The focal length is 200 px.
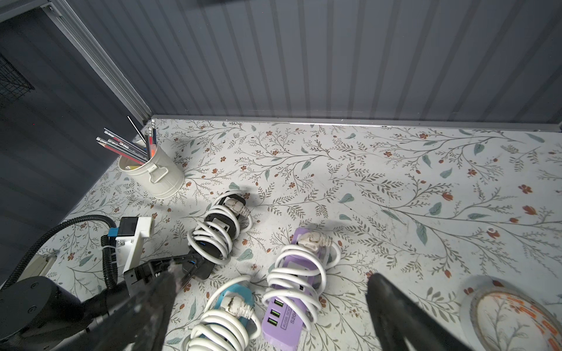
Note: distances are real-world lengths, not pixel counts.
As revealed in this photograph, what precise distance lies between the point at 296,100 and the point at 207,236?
0.41m

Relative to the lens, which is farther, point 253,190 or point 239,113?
point 239,113

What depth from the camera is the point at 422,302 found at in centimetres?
28.4

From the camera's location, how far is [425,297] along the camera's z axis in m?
0.29

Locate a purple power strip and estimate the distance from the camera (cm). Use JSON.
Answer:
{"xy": [283, 316], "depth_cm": 25.5}

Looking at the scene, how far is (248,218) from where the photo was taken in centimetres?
41.8

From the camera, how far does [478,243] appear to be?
1.017 ft

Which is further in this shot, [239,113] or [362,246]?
[239,113]

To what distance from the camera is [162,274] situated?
0.09 meters

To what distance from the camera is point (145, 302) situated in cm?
7.3

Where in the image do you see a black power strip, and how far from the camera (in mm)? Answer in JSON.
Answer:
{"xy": [226, 220], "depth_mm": 371}

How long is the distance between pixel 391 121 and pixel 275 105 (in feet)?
1.02

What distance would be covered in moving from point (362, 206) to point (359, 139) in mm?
171

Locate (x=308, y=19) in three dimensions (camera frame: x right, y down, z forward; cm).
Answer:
(7.4, -29.1, 40.1)

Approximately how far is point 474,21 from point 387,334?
490mm

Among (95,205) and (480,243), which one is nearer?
(480,243)

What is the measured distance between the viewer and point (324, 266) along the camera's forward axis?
12.38 inches

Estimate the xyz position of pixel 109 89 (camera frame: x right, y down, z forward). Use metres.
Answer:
(-0.569, -0.271, 0.687)

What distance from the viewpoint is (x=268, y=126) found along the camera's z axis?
580 millimetres
